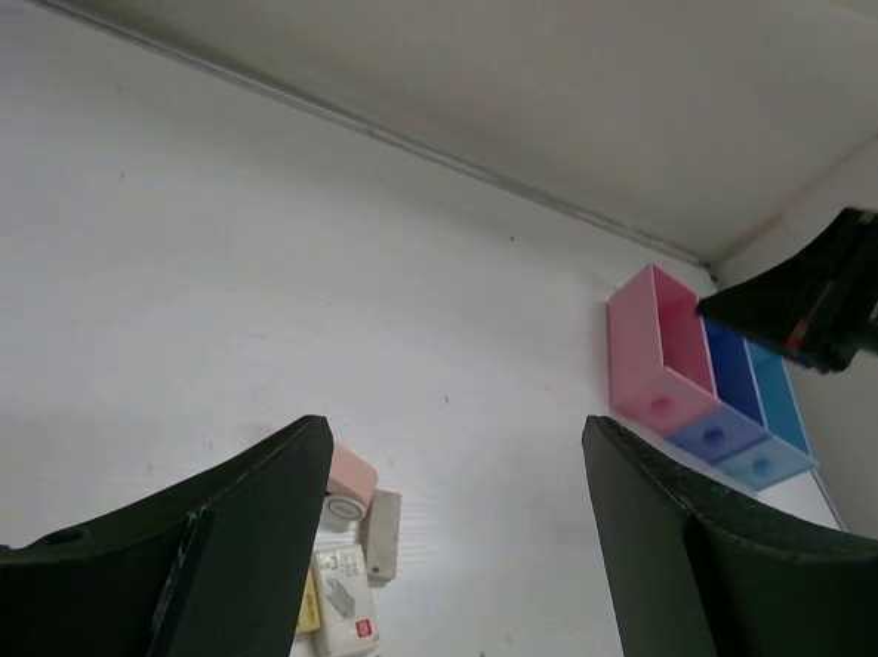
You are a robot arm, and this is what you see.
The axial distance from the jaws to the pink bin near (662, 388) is 0.242 metres.
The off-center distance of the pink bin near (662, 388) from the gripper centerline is 0.180 metres to the right.
